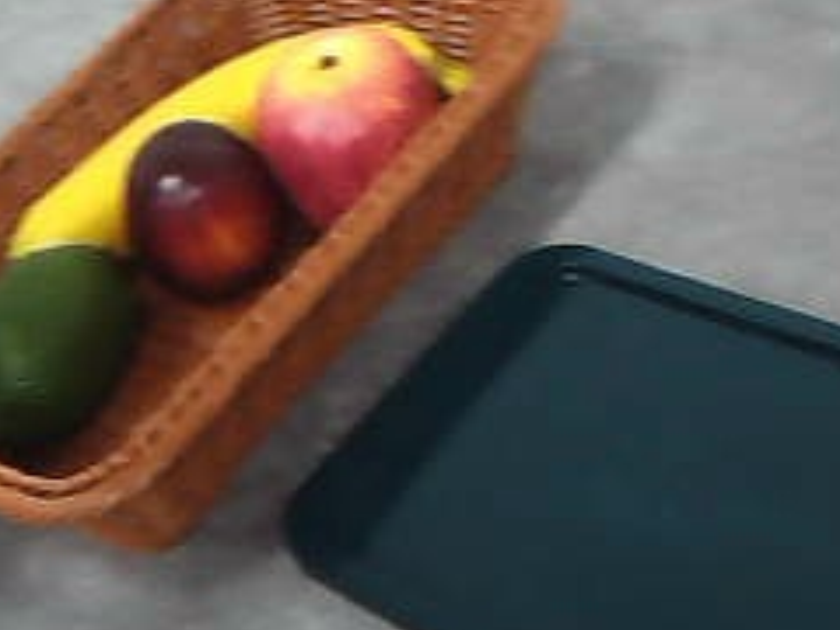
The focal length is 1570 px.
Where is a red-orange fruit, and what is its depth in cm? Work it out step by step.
Position in the image: (348, 124)
Edges: (274, 177), (405, 45)
Size in the image = √((405 − 274)² + (177 − 45)²) = 186 px
Actual size ≈ 6.8 cm
Distance from the camera = focal length × actual size ÷ size in the image = 1570 × 6.8 ÷ 186 = 57.4 cm
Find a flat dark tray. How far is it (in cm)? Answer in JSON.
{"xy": [785, 561], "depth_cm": 46.0}
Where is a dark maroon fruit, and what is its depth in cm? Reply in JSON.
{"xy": [197, 208], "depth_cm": 56.7}
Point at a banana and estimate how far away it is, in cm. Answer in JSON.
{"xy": [120, 173], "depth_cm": 60.8}
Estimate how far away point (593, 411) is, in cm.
52.2
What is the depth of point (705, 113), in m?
0.616
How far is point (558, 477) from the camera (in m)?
0.507
